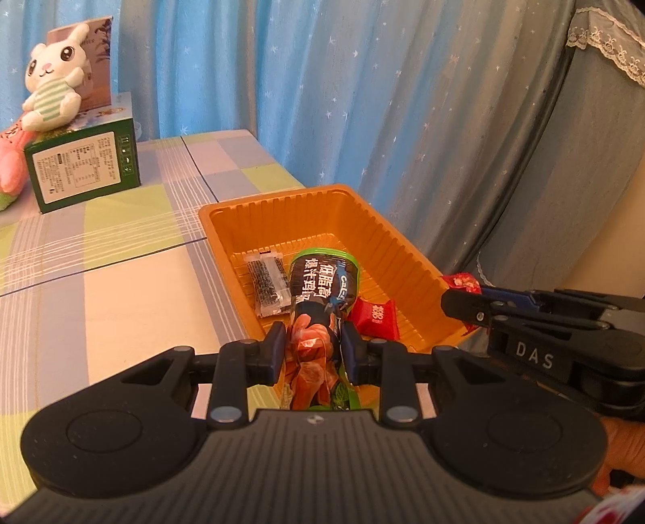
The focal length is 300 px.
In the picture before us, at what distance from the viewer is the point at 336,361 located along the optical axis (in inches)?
5.26

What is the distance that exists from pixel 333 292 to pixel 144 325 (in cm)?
22.3

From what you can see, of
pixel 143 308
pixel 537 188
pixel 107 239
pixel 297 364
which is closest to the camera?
pixel 297 364

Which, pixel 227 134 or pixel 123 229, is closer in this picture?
pixel 123 229

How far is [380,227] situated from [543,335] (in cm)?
28.3

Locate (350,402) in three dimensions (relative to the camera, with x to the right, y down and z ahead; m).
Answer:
(0.017, 0.068, 0.127)

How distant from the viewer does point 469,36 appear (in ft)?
2.122

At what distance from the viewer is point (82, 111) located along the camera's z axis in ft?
1.278

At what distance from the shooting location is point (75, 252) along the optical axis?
12.42 inches

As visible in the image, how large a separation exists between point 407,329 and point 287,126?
0.689 meters

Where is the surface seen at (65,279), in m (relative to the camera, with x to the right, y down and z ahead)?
(-0.314, 0.031, 0.282)

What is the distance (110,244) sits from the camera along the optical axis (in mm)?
342

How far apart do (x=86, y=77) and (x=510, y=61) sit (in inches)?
43.43

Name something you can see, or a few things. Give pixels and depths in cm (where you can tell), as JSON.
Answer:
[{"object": "table", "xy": [100, 290], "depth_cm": 28.7}, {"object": "clear-wrapped dark bar", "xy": [266, 284]}, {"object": "dark snack packet", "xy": [320, 298], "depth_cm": 15.9}, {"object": "orange tray", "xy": [386, 229], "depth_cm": 35.9}, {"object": "red candy", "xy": [377, 317], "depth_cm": 29.9}]

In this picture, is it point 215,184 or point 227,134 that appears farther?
point 227,134

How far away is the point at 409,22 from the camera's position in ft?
2.035

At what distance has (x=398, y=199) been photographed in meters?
1.075

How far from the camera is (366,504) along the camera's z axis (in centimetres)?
3.6
